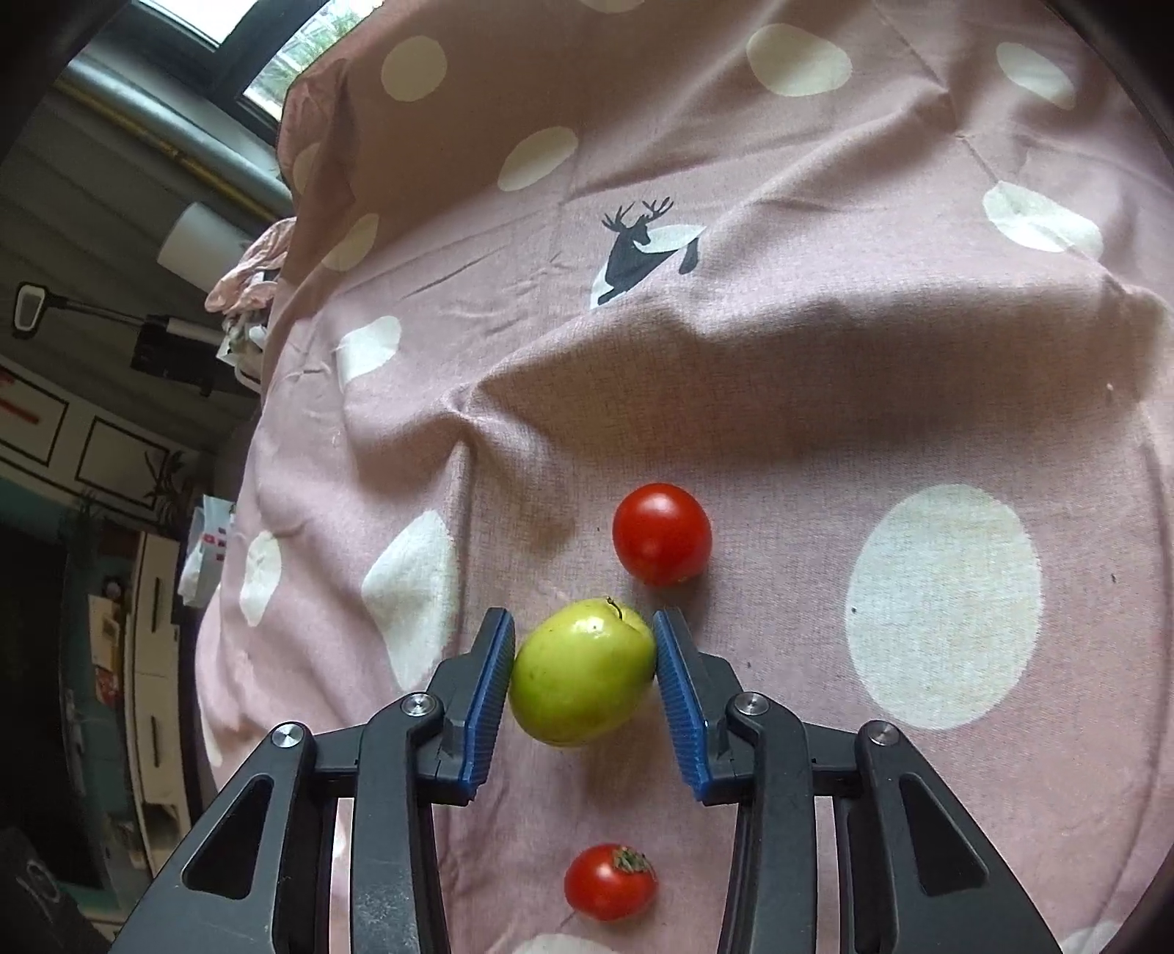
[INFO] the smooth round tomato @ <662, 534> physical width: 0.027 metres
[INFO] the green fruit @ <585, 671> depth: 0.102 metres
